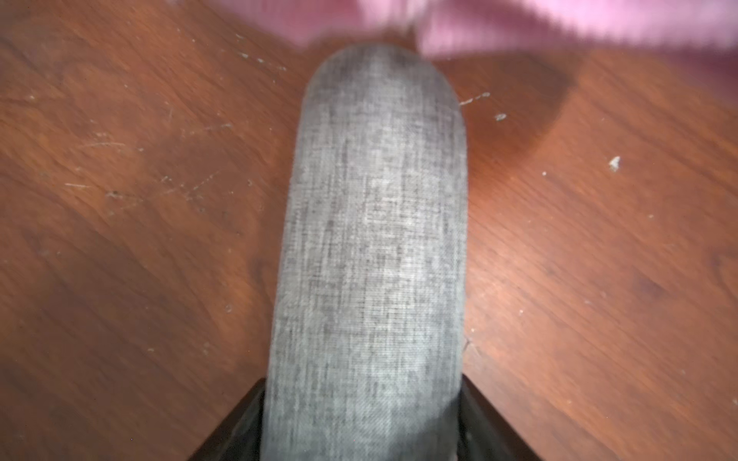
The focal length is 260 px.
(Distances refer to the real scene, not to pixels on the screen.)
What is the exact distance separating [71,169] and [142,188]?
0.033 metres

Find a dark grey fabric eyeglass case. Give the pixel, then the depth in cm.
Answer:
[375, 219], 7.3 cm

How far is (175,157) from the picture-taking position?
11.6 cm

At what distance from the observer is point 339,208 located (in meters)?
0.074

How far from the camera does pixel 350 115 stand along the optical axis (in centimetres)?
7.7

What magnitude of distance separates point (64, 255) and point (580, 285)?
0.225m

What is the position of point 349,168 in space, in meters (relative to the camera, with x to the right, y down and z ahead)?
(-0.005, -0.017, 0.075)

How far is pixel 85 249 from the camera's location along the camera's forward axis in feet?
0.365

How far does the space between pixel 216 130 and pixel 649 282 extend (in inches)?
8.01

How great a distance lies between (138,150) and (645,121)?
0.235 meters

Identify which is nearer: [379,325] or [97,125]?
[379,325]

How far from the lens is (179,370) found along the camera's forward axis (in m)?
0.107

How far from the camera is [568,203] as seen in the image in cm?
11.7

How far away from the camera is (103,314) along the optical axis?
0.109 metres

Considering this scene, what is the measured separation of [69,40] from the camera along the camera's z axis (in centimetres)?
12.1

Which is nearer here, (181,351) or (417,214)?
(417,214)

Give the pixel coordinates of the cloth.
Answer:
[560, 24]

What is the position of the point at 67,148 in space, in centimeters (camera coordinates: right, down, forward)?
(-13.4, -3.5, 11.6)
